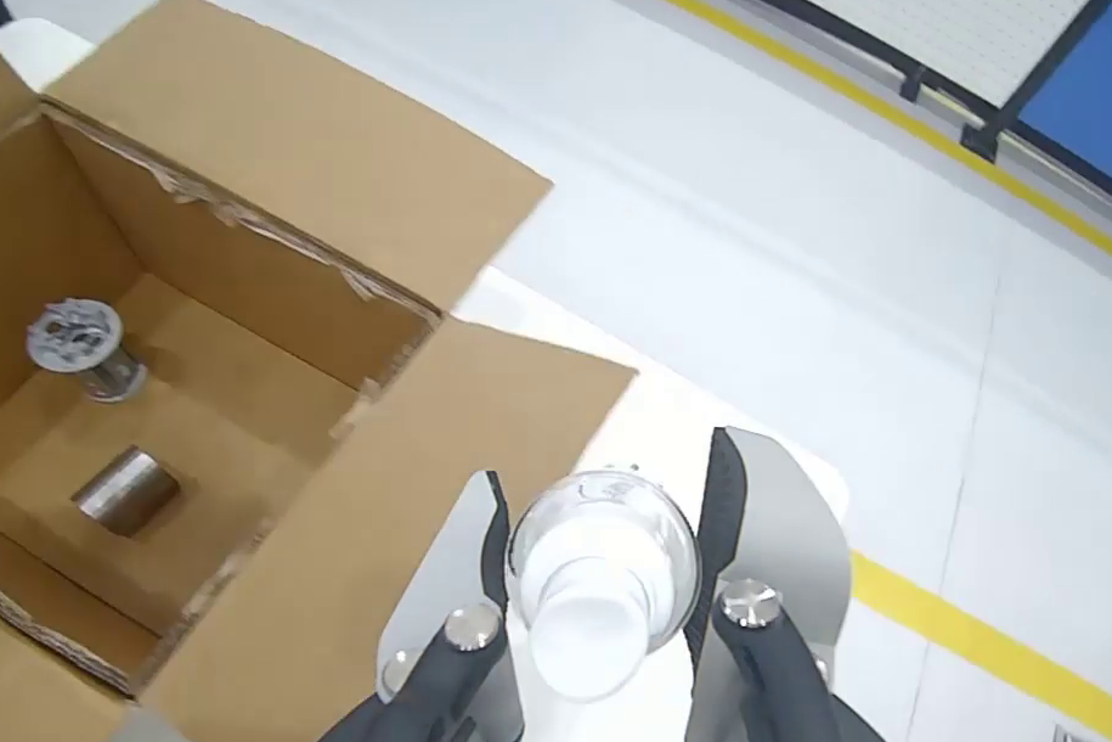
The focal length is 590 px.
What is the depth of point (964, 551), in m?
1.230
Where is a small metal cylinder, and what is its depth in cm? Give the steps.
Position in the image: (134, 484)
Endpoints: (104, 468), (149, 517)
Apparent size = sqrt((149 - 104)^2 + (517 - 468)^2) = 67 px
Actual size: about 4.1 cm
Distance from the camera = focal length * actual size / apparent size = 590 * 4.1 / 67 = 36.1 cm
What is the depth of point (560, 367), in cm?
28.8
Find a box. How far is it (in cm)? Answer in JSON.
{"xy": [284, 225], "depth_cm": 32.7}
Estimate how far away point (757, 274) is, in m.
1.451
